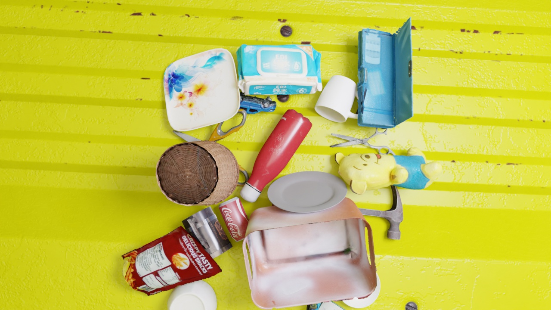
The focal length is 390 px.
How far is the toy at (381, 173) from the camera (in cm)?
90.5
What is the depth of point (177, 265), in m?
0.844
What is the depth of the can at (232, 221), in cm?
93.2
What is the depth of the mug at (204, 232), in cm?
89.8
